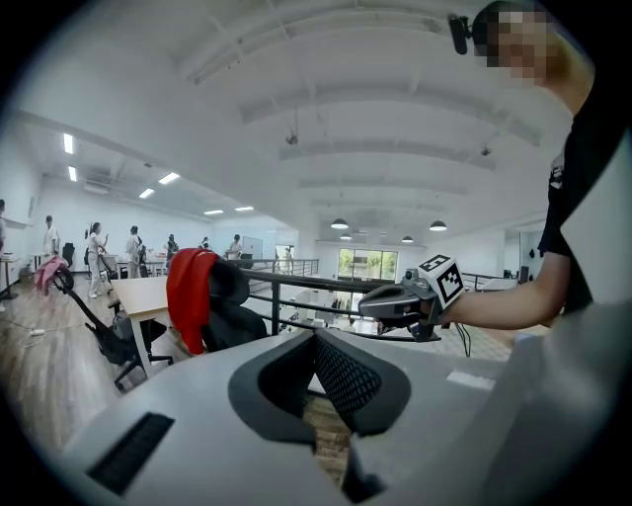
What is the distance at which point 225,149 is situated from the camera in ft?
6.775

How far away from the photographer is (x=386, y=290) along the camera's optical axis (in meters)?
0.269

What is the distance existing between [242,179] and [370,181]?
139.71 inches

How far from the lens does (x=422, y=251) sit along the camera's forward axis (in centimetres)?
647.8

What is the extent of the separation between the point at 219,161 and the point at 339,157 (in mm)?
2728

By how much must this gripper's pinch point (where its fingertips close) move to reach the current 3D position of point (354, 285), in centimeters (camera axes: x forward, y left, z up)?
(92.4, -26.6, -16.9)

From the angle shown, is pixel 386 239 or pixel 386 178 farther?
pixel 386 239

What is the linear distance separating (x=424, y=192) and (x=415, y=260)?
371.6 cm

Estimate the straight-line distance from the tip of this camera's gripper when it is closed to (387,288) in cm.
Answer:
21.0

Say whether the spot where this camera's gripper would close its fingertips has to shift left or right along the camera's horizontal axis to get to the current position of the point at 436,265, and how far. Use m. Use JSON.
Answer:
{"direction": "right", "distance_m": 0.210}

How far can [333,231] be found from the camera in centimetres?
709.1

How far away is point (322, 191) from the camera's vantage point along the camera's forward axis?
16.180ft

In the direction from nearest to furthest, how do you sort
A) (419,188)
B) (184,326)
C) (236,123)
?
(184,326) < (236,123) < (419,188)

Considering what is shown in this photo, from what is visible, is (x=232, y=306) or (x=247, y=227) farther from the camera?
(x=247, y=227)

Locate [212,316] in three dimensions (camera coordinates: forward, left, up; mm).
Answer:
(522, 425, -260)

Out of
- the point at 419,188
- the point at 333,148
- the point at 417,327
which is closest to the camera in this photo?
the point at 417,327

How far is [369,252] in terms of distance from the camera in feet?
22.531

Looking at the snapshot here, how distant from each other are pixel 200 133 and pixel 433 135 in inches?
167.51

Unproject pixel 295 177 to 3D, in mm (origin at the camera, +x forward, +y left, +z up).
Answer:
(4349, 618, 2400)

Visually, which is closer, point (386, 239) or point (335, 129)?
point (335, 129)

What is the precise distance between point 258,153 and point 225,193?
134.5 cm

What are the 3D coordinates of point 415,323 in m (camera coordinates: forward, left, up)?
(0.228, -0.181, -0.127)

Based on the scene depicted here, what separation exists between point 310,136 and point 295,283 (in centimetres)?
322.6

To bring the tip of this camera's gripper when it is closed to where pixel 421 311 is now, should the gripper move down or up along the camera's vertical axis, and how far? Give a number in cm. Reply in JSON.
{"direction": "down", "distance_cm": 4.9}

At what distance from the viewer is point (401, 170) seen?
341.0 centimetres

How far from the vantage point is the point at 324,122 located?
7.808 ft

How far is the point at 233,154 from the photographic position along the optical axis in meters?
2.272
